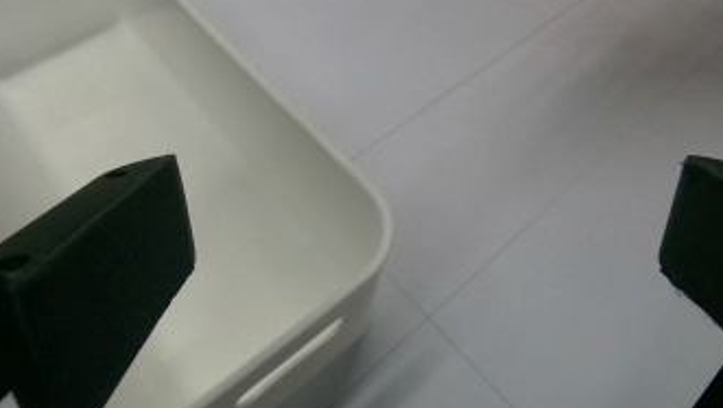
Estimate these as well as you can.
Depth to the point at (516, 125), please. No need to be exact. Answer: Approx. 28 cm
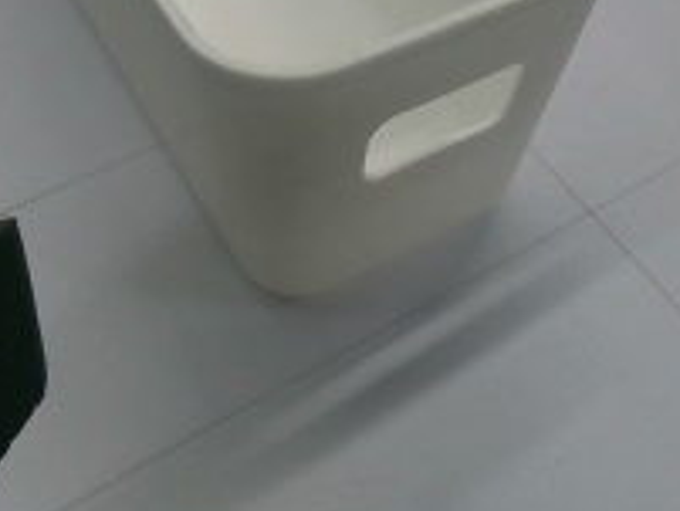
Depth to the white bin @ (346, 89), please. No need to be exact. Answer: Approx. 13 cm
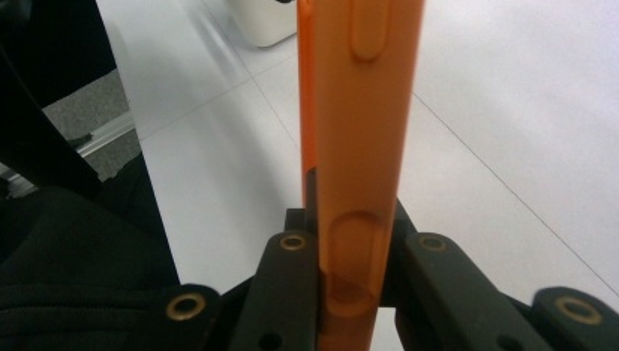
Depth to the case @ (361, 108), please. No need to be exact. Answer: Approx. 5 cm
